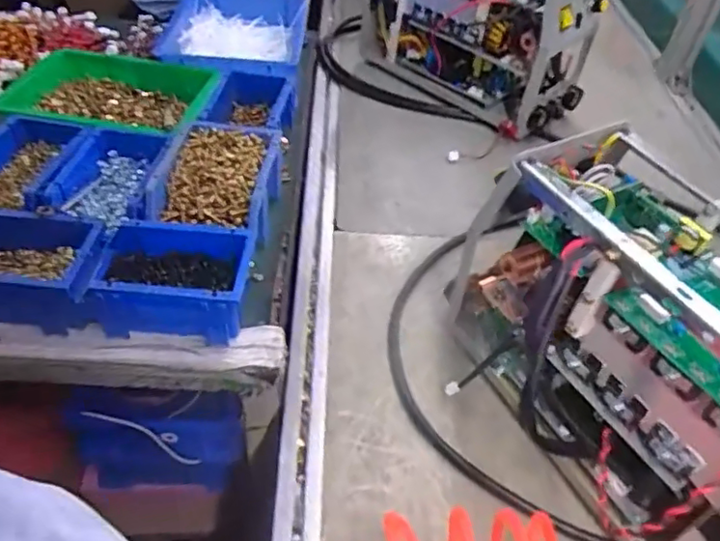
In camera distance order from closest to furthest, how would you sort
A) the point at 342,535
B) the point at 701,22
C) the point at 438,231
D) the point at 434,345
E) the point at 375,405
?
the point at 342,535
the point at 375,405
the point at 434,345
the point at 438,231
the point at 701,22

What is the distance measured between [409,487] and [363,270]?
27.0 centimetres

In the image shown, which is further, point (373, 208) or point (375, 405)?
point (373, 208)

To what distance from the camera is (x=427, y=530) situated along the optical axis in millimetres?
516

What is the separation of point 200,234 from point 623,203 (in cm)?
40.2

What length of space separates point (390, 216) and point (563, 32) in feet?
1.170

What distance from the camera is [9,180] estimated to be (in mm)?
693

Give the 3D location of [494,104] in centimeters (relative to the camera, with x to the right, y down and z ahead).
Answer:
(21.6, -26.6, 95.4)

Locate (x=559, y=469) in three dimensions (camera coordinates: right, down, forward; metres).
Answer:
(0.183, 0.183, 0.546)

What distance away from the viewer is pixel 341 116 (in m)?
0.963

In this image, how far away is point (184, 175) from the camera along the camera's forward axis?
2.214ft

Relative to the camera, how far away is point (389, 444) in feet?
1.824

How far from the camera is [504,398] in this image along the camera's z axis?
23.79 inches

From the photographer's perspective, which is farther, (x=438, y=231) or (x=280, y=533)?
(x=438, y=231)

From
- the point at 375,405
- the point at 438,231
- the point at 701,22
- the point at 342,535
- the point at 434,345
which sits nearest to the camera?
the point at 342,535

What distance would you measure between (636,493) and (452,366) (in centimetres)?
20.6

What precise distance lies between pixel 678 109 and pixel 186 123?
84.5 centimetres

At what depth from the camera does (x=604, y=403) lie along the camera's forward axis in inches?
19.05

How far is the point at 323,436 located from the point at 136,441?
1.171 ft

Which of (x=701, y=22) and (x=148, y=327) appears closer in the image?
(x=148, y=327)

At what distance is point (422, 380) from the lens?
1.998ft

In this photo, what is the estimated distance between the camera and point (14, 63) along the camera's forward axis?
923 mm

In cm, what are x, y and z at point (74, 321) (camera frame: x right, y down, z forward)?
(-28.4, 5.0, 59.2)
